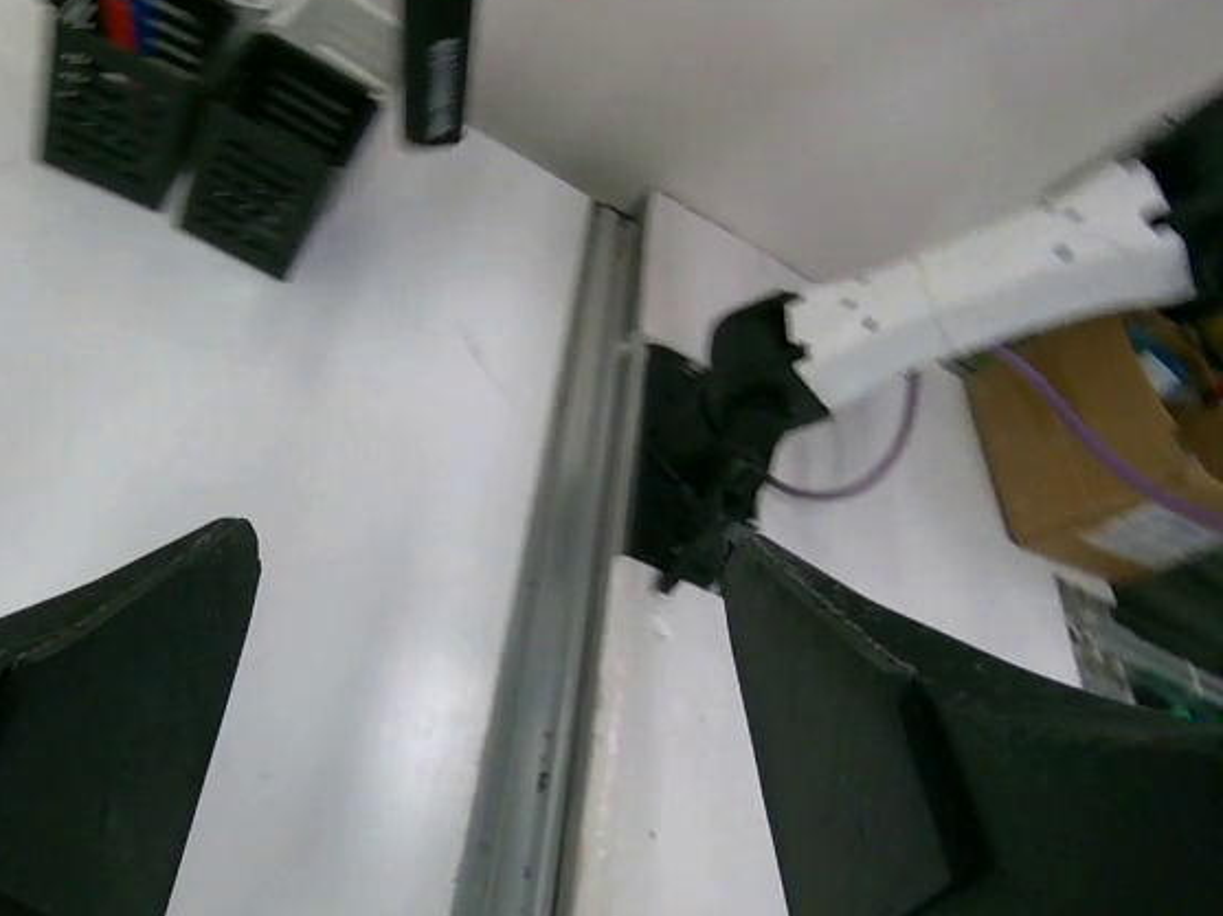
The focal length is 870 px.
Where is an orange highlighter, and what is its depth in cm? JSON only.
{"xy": [449, 14], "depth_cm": 26.2}
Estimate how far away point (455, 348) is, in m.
0.603
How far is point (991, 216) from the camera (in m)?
0.778
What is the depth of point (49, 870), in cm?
8.7
